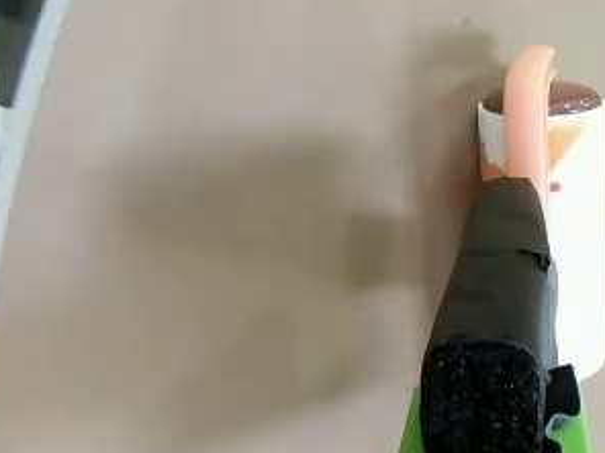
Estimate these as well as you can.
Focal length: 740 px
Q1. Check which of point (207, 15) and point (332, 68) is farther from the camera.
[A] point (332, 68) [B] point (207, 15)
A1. A

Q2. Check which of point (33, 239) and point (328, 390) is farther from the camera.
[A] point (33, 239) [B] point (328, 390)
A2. B

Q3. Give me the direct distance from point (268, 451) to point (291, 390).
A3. 2.1 centimeters

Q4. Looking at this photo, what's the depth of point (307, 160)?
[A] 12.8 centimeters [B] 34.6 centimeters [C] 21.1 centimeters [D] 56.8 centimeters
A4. C

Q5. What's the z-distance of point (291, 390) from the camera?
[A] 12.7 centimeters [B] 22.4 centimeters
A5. B

